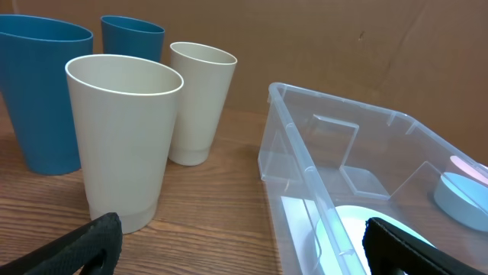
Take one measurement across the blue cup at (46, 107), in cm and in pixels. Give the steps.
Actual size ≈ 18.1 cm
Edge pixels: (46, 18), (46, 174)
Apparent size = 174 − 18 = 156 px
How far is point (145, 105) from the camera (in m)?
0.187
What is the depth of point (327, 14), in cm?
52.5
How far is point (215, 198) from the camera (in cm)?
34.1
